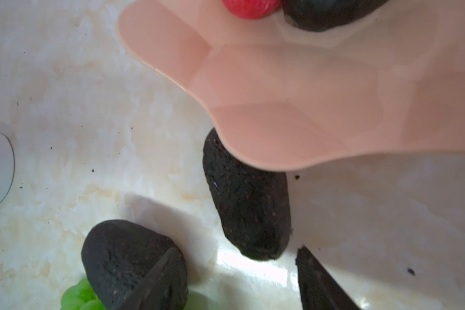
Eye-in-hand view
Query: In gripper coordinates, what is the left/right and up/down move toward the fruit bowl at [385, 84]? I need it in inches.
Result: Move the gripper 3.4 inches right and 2.9 inches up.
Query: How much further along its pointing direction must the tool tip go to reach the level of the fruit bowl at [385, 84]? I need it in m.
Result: The fruit bowl at [385, 84]: 0.045 metres.
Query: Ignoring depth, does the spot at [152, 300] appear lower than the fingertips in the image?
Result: Yes.
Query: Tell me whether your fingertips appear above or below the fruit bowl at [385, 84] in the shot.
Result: In the shot, the fingertips are below the fruit bowl at [385, 84].
